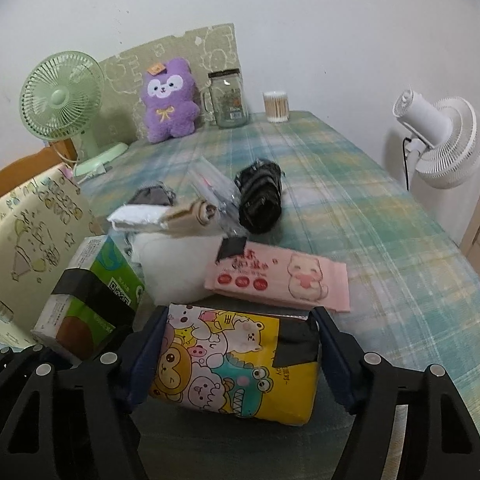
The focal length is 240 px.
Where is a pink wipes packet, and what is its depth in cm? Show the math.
Position in the image: (269, 275)
Edge pixels: (211, 263), (348, 290)
Apparent size = sqrt((348 - 211)^2 + (290 - 263)^2) = 140 px
Physical size ≈ 9.2 cm
Distance from the camera = focal length * physical size / apparent size = 240 * 9.2 / 140 = 15.8 cm
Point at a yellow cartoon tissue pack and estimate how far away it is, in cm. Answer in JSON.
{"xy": [243, 364], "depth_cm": 8.5}
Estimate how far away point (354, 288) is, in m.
0.149
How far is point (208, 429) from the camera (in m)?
0.098
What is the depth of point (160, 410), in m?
0.106
